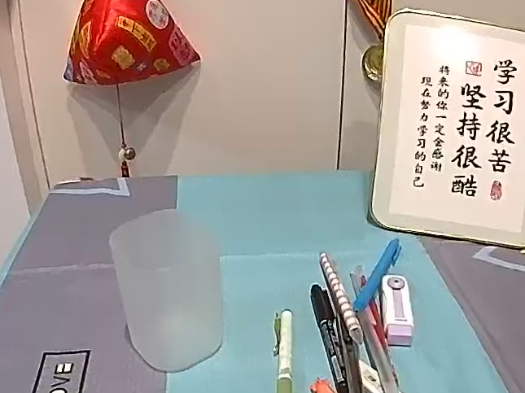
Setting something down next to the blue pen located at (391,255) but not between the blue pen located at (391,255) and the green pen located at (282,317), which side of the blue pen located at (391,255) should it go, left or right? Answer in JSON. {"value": "right"}
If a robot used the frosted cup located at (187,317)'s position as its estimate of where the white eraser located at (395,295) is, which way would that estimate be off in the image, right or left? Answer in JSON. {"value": "left"}
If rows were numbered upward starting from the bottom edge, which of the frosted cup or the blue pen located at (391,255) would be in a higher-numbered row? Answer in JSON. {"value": "the blue pen"}
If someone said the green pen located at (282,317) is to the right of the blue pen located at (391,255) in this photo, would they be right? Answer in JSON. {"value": "no"}
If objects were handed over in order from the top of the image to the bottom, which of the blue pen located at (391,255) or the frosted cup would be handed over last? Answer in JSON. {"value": "the frosted cup"}
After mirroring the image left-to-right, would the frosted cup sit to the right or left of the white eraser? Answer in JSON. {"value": "right"}
